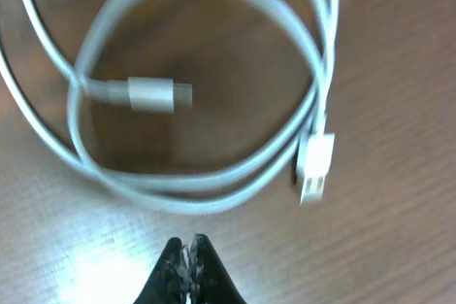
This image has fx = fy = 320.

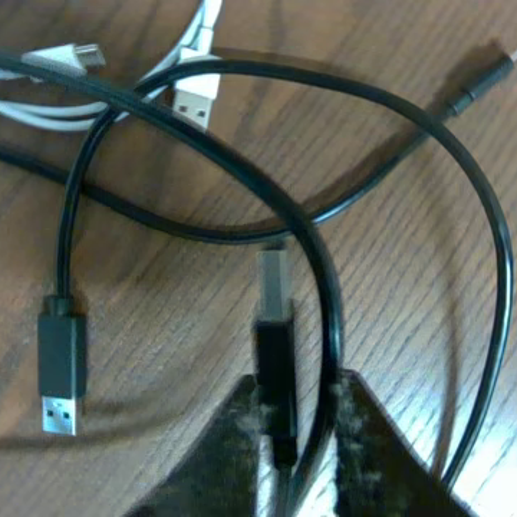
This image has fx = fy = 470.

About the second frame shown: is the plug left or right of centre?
Left.
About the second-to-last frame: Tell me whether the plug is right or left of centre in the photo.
Right.
